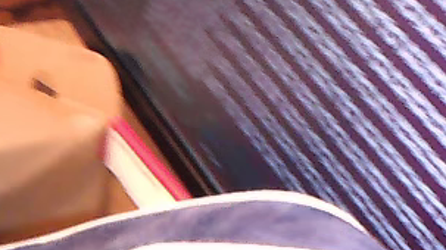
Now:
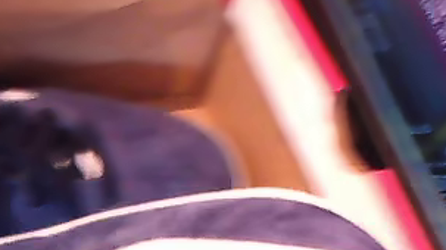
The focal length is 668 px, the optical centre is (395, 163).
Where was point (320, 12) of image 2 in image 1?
[170, 148]
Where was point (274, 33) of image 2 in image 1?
[141, 171]
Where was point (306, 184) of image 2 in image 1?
out of view
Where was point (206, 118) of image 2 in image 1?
hidden
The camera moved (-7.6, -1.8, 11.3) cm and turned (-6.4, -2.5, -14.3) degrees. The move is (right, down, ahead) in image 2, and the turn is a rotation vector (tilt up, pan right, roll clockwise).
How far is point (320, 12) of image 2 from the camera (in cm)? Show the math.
Match in image 1: (170, 148)
Lens distortion: small
Corrected for the turn = (170, 148) rotated by (6.4, 2.5, 14.3) degrees = (219, 23)
Parallax in x = 219 - 320 = -101 px
Pixels from centre = 219 - 395 = -176 px
Depth = (focal length * move right - pixels from centre * move ahead) / parallax = (668 * (-7.6) - (-176) * 11.3) / (-101) = (-5076.8 - (-1988.8)) / (-101) = -3088 / (-101) = 30.6 cm
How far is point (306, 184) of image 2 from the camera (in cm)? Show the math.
Match in image 1: out of view, so can't triangulate
Depth by eye: about 31.5 cm
